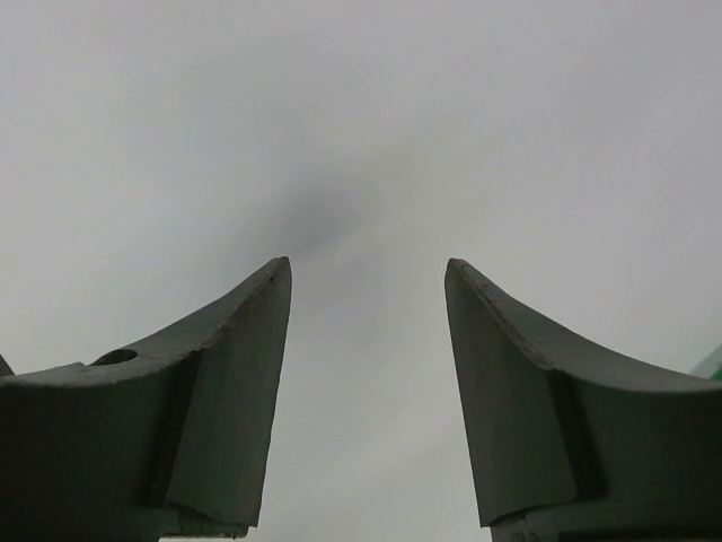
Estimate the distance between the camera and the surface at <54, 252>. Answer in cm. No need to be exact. about 26 centimeters
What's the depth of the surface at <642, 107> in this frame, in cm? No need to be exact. about 41 centimeters
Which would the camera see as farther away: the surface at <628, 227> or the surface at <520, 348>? the surface at <628, 227>
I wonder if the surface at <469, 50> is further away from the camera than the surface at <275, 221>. yes
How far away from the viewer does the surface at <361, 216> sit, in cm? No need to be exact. about 32 centimeters
